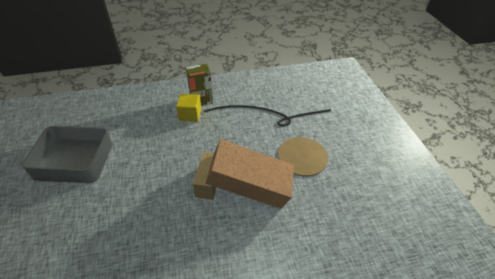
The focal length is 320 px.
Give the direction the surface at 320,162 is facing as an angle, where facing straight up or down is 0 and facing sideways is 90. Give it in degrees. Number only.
0

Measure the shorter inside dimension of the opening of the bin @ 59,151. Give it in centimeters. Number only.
10.5

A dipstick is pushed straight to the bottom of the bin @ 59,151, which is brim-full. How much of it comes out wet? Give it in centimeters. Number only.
3.8

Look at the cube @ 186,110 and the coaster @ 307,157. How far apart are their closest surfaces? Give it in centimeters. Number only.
19.9

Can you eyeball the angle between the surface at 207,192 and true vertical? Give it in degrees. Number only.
0

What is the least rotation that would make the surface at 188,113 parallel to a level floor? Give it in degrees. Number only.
90

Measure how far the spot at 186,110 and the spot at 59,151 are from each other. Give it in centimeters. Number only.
27.6

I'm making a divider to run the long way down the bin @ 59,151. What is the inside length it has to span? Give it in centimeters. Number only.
12.5

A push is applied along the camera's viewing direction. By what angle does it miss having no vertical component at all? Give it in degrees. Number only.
47

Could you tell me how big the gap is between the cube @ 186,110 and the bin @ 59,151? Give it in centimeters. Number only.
15.0

